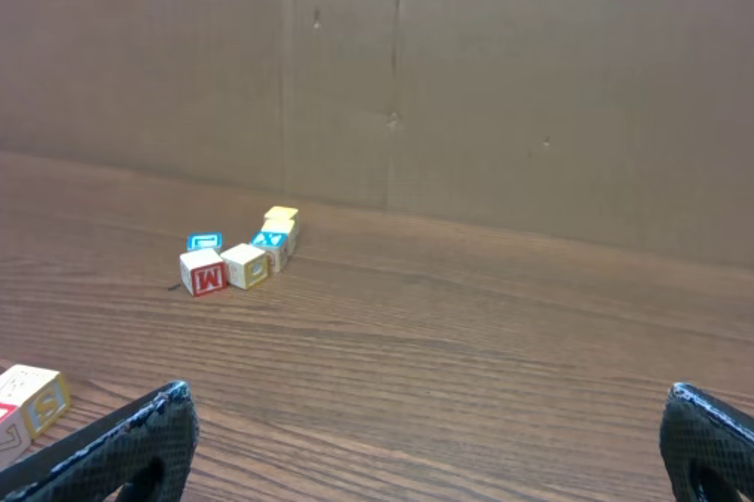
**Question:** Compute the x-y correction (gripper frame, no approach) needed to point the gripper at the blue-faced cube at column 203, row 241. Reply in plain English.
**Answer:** You'd move 21.8 cm left and 13.0 cm down.

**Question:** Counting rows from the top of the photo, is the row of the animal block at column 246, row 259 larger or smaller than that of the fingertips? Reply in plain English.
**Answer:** The row number is smaller for the animal block at column 246, row 259.

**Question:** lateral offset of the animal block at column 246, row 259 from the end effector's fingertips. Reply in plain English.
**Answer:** 16.9 cm left, roughly.

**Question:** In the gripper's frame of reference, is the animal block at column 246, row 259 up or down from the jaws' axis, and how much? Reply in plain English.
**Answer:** You'd move 13.7 cm down.

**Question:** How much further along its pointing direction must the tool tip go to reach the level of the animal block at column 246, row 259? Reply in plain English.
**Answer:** Around 32.4 cm to go.

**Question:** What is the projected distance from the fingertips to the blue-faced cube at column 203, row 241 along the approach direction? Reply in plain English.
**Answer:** 34.8 cm from the fingertips.

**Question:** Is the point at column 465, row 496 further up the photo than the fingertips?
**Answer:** No.

